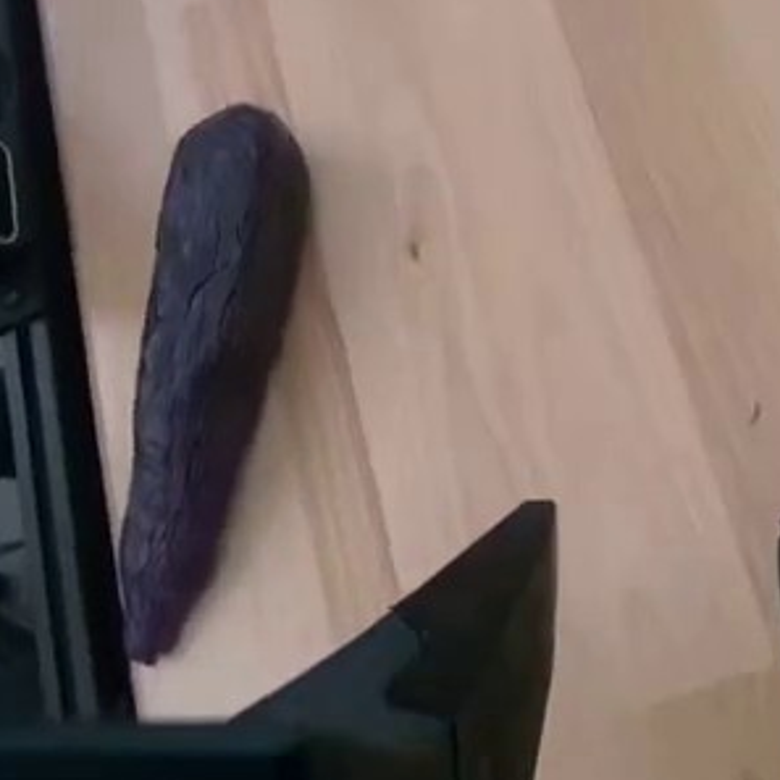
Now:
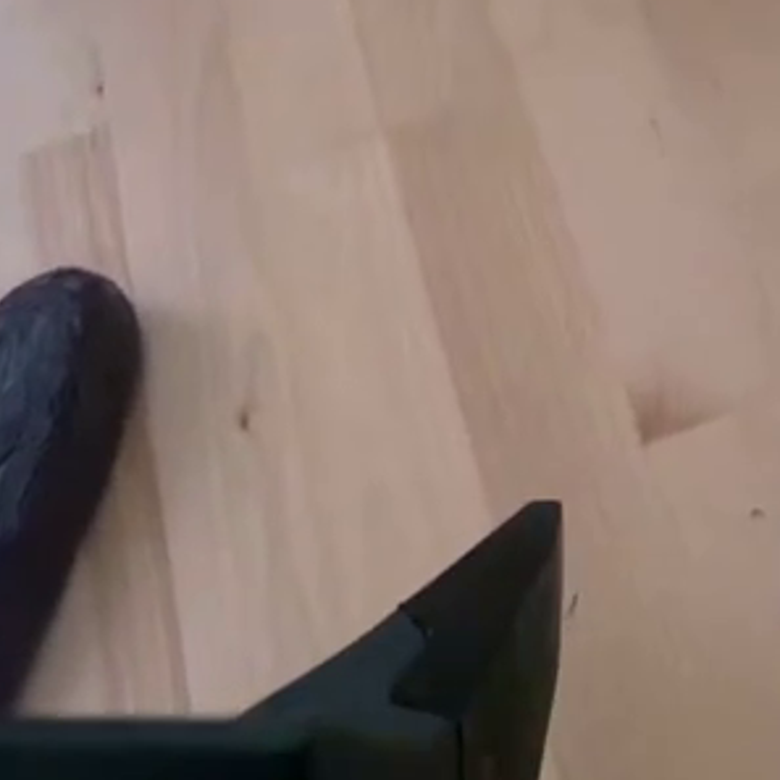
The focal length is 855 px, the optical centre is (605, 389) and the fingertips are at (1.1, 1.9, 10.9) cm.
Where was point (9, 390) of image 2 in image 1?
[198, 220]
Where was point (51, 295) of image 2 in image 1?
[227, 129]
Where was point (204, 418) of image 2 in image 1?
[376, 248]
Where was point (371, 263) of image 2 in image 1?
[530, 83]
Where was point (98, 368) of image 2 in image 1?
[273, 200]
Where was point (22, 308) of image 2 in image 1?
[202, 143]
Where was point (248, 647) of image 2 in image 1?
[436, 475]
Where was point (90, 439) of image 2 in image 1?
[271, 271]
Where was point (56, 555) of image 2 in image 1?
[254, 378]
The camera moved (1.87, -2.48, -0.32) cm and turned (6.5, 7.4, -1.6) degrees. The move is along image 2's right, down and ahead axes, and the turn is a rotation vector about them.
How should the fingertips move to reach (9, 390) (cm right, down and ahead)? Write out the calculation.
In image 1: (198, 220)
Lens distortion: small
Corrected for the turn = (198, 220) rotated by (-6.5, -7.4, 1.6) degrees = (65, 297)
Shift in y = 297 - 390 = -93 px
Pixels from centre = 297 - 389 = -92 px
Depth = (focal length · move down - pixels from centre · move ahead) / shift = (855 · (-2.48) - (-92) · (-0.32)) / (-93) = (-2120.4 - 29.44) / (-93) = -2149.84 / (-93) = 23.1 cm
Right of the camera ≈ -16.3 cm
Down from the camera ≈ 0.0 cm
Offset = (right, down, depth) - fingertips = (-16.3, 0.0, 23.1) - (1.1, 1.9, 10.9) = (-17.4, -1.9, 12.2) cm
Between the fingers? no
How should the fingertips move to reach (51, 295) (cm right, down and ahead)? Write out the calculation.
In image 1: (227, 129)
Lens distortion: small
Corrected for the turn = (227, 129) rotated by (-6.5, -7.4, 1.6) degrees = (106, 206)
Shift in y = 206 - 295 = -89 px
Pixels from centre = 206 - 389 = -183 px
Depth = (focal length · move down - pixels from centre · move ahead) / shift = (855 · (-2.48) - (-183) · (-0.32)) / (-89) = (-2120.4 - 58.56) / (-89) = -2178.96 / (-89) = 24.5 cm
Right of the camera ≈ -16.1 cm
Down from the camera ≈ -2.7 cm
Offset = (right, down, depth) - fingertips = (-16.1, -2.7, 24.5) - (1.1, 1.9, 10.9) = (-17.2, -4.6, 13.6) cm
Between the fingers? no
